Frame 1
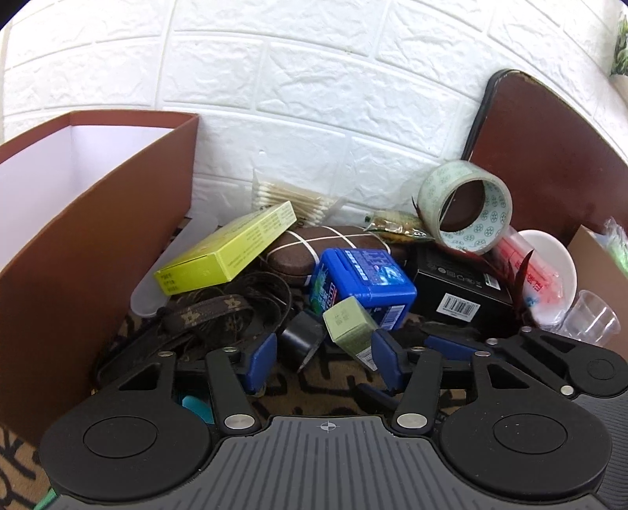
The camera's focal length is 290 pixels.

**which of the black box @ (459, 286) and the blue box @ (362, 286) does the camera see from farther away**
the black box

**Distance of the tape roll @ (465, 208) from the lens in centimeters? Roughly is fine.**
about 30 cm

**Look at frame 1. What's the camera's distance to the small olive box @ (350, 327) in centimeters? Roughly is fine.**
about 16 cm

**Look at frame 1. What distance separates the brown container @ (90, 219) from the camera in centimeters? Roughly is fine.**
about 11 cm

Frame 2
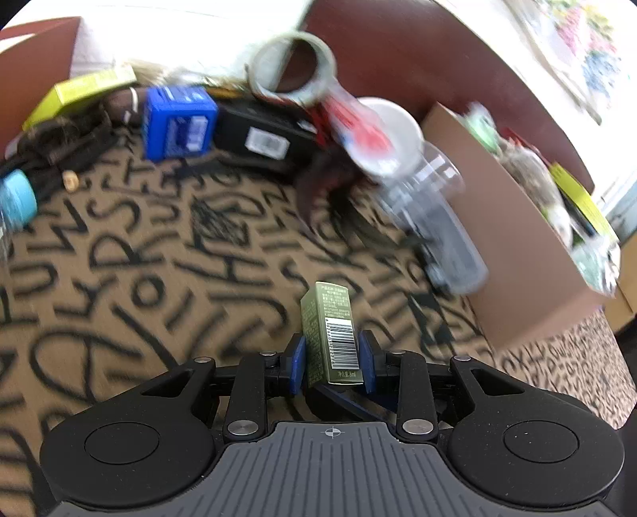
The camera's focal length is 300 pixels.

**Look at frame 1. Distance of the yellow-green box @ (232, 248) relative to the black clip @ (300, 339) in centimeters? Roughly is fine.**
about 7 cm

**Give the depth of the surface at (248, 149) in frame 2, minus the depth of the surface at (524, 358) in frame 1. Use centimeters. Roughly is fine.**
13 cm

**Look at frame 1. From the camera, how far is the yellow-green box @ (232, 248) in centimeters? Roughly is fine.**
about 18 cm

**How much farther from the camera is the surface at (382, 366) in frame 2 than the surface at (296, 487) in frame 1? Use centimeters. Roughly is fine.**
6 cm

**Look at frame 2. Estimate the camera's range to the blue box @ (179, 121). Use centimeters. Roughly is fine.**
about 20 cm

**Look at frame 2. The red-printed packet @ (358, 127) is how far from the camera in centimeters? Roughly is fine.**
about 26 cm

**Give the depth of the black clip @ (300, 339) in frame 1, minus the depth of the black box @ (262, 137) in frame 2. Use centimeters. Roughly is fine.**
-9 cm

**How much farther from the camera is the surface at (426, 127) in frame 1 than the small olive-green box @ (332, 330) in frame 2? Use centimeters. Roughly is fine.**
11 cm

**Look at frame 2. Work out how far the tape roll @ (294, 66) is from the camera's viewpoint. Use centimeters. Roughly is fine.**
about 29 cm

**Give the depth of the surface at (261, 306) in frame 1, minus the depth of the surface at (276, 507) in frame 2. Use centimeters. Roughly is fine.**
15 cm

